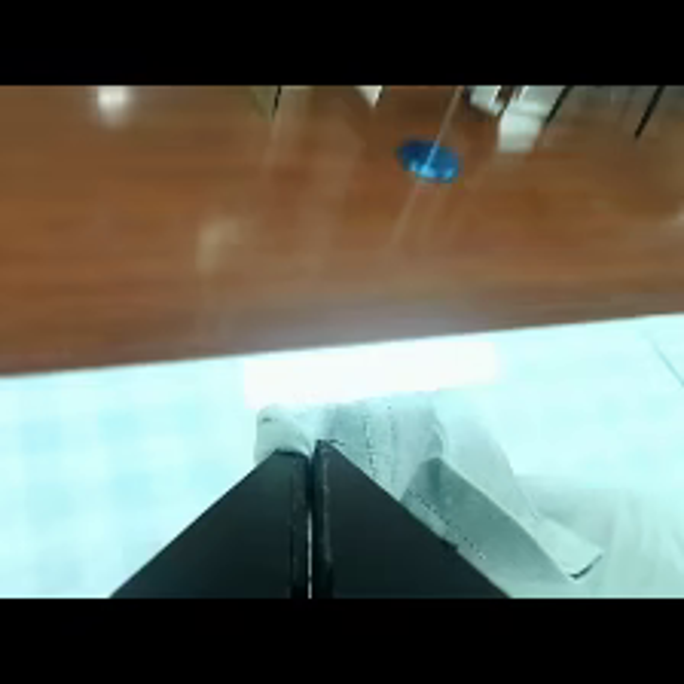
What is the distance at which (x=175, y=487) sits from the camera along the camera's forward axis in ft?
2.426

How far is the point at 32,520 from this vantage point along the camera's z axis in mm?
680

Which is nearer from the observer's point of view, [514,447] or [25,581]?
[25,581]

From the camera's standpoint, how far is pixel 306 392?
86.5 centimetres

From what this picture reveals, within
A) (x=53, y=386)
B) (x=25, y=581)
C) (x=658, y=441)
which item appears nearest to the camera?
(x=25, y=581)

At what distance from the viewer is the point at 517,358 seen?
3.265ft

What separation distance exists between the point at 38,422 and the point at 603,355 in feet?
2.478

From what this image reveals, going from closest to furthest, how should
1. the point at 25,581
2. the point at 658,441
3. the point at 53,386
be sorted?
the point at 25,581
the point at 53,386
the point at 658,441

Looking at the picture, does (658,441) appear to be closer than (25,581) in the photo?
No

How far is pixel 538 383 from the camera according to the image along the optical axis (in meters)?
0.973

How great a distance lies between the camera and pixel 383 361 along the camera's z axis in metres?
0.927

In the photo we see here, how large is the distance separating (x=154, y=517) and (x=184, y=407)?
13.9cm

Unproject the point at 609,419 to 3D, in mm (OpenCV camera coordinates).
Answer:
(381, 87, 960)

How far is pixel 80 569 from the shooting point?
66.0 cm

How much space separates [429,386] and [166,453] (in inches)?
13.41

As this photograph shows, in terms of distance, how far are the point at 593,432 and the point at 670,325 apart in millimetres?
309

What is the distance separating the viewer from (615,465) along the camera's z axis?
35.79 inches

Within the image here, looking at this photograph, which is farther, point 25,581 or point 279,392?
point 279,392

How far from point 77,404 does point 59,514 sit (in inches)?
5.11

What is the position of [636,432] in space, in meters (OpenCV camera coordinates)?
(0.416, 0.103, 0.958)

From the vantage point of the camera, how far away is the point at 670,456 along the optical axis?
943 millimetres

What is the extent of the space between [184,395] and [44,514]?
200 millimetres

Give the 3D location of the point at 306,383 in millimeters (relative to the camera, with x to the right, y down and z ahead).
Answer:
(-14, 35, 874)
